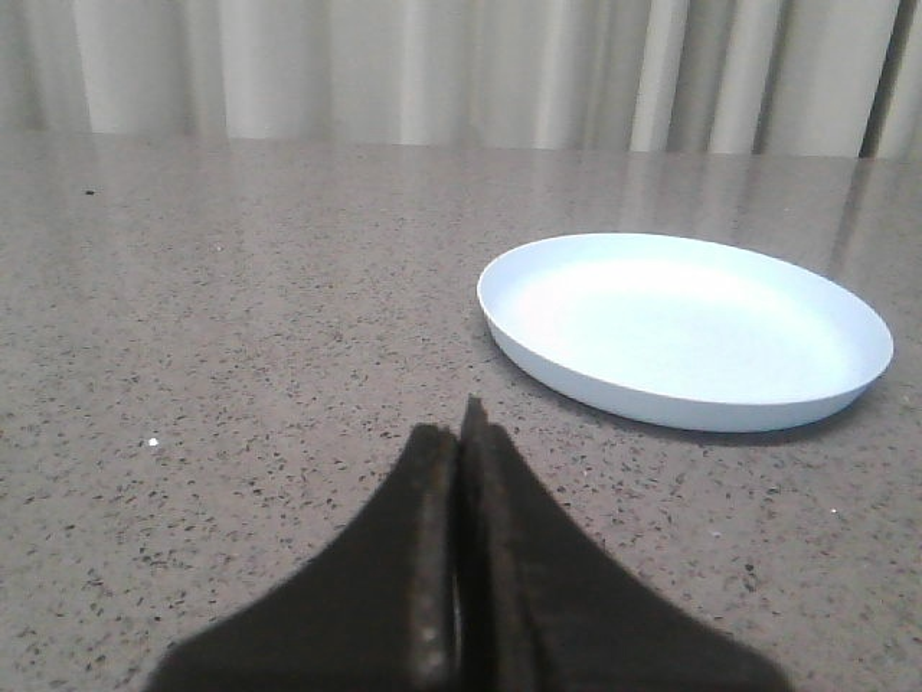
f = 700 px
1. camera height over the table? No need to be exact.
The camera is at 15 cm.
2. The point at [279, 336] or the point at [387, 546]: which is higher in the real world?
It's the point at [387, 546].
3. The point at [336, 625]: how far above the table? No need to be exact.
It's 10 cm up.
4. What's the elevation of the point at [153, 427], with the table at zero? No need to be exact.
It's 0 cm up.
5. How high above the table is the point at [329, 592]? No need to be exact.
Its height is 10 cm.
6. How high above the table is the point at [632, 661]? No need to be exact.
Its height is 10 cm.
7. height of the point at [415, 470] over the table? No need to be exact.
Its height is 9 cm.
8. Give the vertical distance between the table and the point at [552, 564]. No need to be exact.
Its height is 10 cm.
